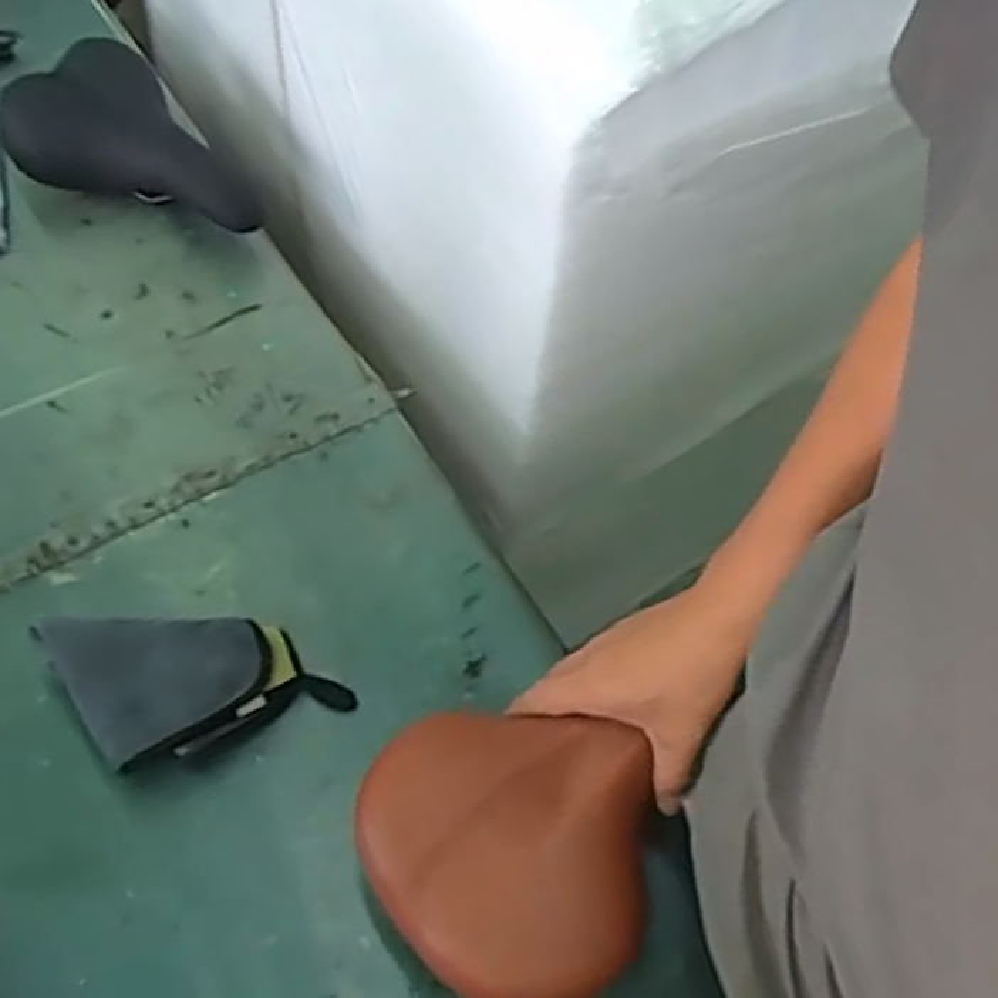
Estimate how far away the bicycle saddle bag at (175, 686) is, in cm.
74.0
